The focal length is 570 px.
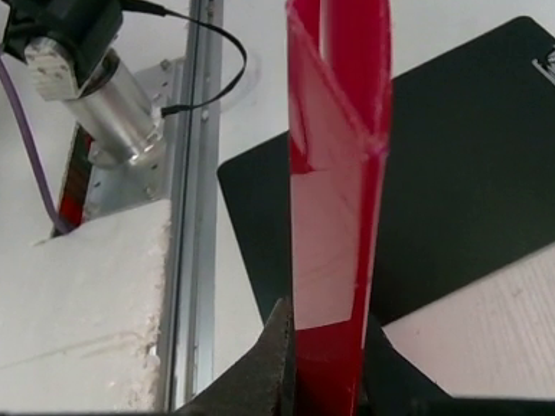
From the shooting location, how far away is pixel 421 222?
398 millimetres

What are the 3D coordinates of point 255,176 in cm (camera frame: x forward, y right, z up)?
(49.0, -1.8, 2.7)

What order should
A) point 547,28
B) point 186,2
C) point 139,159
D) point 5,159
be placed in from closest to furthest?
point 547,28
point 139,159
point 5,159
point 186,2

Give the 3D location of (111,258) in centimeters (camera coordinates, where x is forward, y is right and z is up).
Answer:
(48.7, -13.8, -4.3)

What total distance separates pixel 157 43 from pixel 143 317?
357mm

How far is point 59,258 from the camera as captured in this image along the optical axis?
20.18 inches

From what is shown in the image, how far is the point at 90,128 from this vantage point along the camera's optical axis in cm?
53.3

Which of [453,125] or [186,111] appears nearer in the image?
[453,125]

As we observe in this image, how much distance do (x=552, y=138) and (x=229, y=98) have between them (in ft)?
1.008

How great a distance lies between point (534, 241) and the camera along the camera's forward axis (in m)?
0.356

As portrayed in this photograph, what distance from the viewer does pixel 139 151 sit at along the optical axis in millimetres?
549

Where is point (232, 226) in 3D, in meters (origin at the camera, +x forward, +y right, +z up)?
(0.464, -0.035, -0.015)

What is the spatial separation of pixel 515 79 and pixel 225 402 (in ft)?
1.428

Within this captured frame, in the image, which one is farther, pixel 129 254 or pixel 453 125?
pixel 129 254

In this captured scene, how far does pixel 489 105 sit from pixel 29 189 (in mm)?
449

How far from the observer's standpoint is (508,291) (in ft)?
1.126

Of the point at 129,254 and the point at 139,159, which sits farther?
the point at 139,159

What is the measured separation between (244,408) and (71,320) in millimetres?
419

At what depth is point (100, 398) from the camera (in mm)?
406

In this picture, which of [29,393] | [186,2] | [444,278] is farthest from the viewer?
[186,2]

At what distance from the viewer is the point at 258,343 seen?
11.2 cm

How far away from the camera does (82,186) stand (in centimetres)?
56.7

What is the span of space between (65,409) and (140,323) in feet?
0.255
